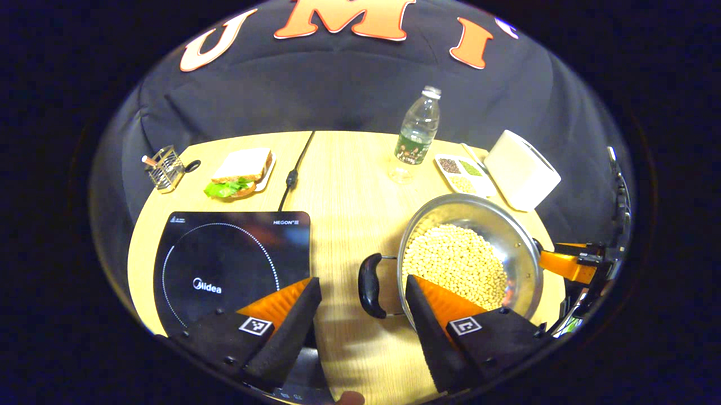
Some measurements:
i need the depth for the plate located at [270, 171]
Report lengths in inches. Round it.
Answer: 14 inches
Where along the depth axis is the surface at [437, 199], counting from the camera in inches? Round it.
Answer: 10 inches
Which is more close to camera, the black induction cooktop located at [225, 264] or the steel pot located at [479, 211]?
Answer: The black induction cooktop
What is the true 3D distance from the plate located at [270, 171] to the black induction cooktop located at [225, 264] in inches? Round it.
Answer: 10 inches
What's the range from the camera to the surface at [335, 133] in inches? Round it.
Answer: 20 inches
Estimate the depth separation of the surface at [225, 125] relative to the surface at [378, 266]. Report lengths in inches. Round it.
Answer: 7 inches
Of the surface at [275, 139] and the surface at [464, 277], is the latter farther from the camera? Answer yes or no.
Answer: No
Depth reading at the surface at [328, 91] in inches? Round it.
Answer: 16 inches
